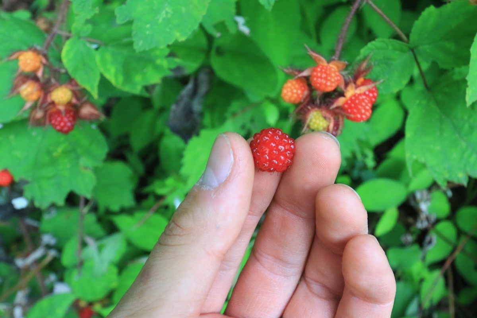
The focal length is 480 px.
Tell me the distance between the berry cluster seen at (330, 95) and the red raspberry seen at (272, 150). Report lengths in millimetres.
34mm

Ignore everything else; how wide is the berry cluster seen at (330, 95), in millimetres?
35mm

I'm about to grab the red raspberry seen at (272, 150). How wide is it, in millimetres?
15mm

